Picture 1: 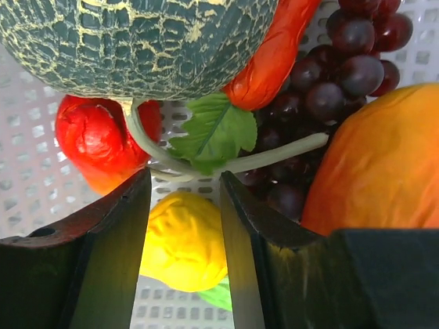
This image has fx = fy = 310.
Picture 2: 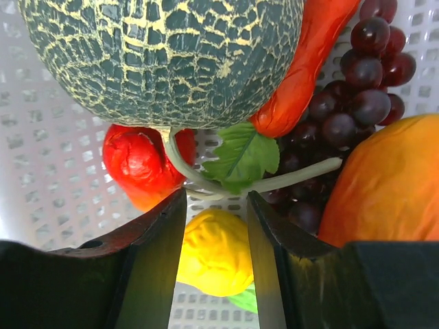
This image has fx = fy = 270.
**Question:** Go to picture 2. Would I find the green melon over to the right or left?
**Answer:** Left

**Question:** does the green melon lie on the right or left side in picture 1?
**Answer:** Left

